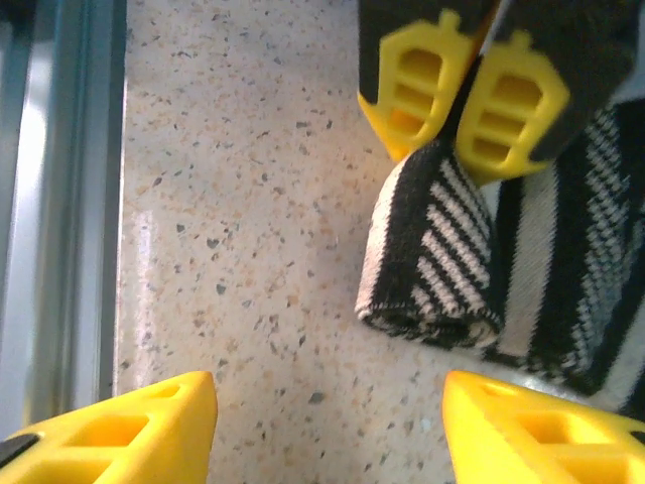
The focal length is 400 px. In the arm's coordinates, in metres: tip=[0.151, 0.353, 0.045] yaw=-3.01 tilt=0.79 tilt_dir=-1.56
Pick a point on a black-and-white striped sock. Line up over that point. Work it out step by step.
Black-and-white striped sock: at (434, 252)
Going straight down, the gripper lands at: (316, 388)
Error right in the picture ~ 0.028 m
Error up in the picture ~ 0.034 m
Picture right, in the arm's axes = (cos(yaw), sin(yaw)) = (cos(-3.01), sin(-3.01)) = (-0.991, -0.131)
Picture up, in the arm's axes = (-sin(yaw), cos(yaw)) = (0.131, -0.991)
Move = error right * picture right + error up * picture up = 0.028 * (-0.991, -0.131) + 0.034 * (0.131, -0.991) = (-0.023, -0.037) m
Goal = tip + move = (0.151, 0.353) + (-0.023, -0.037) = (0.128, 0.316) m
Length of the move = sqrt((-0.023)**2 + (-0.037)**2) = 0.044 m
Lined up to begin with (within 0.02 m)? 0.044 >= 0.02, so no
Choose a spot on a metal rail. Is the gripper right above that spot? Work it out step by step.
Metal rail: at (51, 202)
Going straight down, the gripper lands at: (316, 388)
Error right in the picture ~ -0.094 m
Error up in the picture ~ 0.063 m
Picture right, in the arm's axes = (cos(yaw), sin(yaw)) = (cos(-3.01), sin(-3.01)) = (-0.991, -0.131)
Picture up, in the arm's axes = (-sin(yaw), cos(yaw)) = (0.131, -0.991)
Move = error right * picture right + error up * picture up = -0.094 * (-0.991, -0.131) + 0.063 * (0.131, -0.991) = (0.101, -0.050) m
Goal = tip + move = (0.151, 0.353) + (0.101, -0.050) = (0.252, 0.303) m
Length of the move = sqrt(0.101**2 + (-0.050)**2) = 0.113 m
Lined up (within 0.02 m)? 0.113 >= 0.02, so no
